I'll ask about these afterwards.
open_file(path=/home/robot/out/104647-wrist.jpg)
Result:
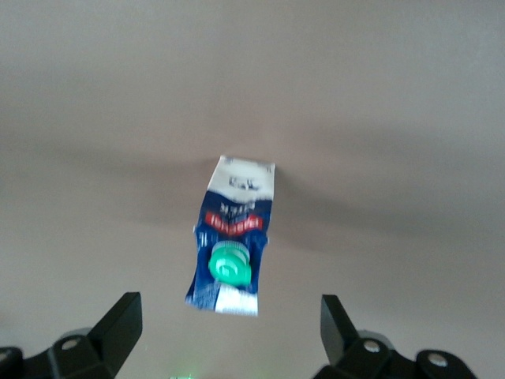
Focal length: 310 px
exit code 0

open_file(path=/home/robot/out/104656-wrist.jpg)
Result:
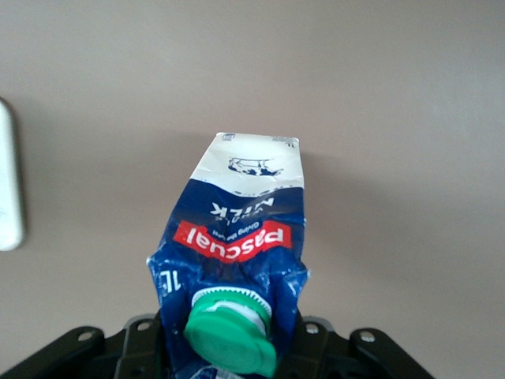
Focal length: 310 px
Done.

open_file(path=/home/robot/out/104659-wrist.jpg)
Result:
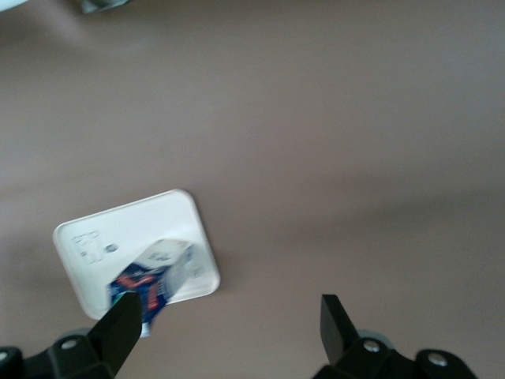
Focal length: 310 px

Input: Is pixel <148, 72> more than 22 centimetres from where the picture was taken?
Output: yep
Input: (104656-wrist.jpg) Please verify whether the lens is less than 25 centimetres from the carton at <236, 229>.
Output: yep
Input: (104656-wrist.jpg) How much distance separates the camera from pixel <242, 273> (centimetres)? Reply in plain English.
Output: Its depth is about 11.0 centimetres.
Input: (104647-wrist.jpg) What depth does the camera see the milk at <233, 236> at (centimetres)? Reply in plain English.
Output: Roughly 25.1 centimetres from the viewpoint.
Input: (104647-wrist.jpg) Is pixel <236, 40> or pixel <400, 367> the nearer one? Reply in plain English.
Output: Pixel <400, 367> is nearer the lens.
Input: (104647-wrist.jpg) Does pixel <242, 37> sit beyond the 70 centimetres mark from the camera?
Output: nope
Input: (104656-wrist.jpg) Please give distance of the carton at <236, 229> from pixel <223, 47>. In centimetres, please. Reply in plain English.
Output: About 29.8 centimetres apart.
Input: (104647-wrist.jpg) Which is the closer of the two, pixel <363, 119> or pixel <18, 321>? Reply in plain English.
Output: Looks like pixel <363, 119>.
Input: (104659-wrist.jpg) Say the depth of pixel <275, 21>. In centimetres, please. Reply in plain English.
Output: Approximately 51.1 centimetres.
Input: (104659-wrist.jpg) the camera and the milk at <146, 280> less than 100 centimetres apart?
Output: yep
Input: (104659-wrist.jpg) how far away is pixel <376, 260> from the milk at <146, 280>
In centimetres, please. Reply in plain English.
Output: The distance is about 40.6 centimetres.
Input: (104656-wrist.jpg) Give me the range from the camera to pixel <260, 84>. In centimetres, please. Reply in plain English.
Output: That's 37.0 centimetres.
